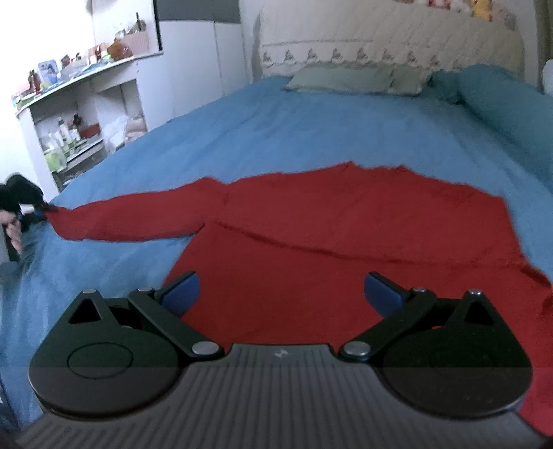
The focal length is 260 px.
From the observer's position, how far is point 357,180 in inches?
16.89

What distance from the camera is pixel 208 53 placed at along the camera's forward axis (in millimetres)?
1294

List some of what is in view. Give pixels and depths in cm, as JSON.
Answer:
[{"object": "blue bed cover", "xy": [310, 124], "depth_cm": 74.6}, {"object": "red sweater", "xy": [345, 235], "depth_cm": 31.0}]

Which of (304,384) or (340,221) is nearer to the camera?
(304,384)

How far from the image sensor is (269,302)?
0.240 metres

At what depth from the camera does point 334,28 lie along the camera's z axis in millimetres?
1216

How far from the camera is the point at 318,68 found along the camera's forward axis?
51.28 inches

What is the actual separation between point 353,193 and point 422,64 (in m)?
1.344

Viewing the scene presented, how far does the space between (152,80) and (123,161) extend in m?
0.618

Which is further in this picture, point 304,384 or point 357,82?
point 357,82

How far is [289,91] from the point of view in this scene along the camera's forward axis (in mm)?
1183

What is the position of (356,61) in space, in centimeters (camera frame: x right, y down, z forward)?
(44.2, -96.3, 126.1)

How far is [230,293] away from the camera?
25.1cm

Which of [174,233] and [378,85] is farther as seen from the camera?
[378,85]

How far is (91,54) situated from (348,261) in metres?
1.588

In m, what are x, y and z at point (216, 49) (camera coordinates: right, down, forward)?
(-0.421, -1.124, 1.343)

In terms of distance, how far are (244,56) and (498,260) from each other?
78.32 inches

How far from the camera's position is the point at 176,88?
1.119 m
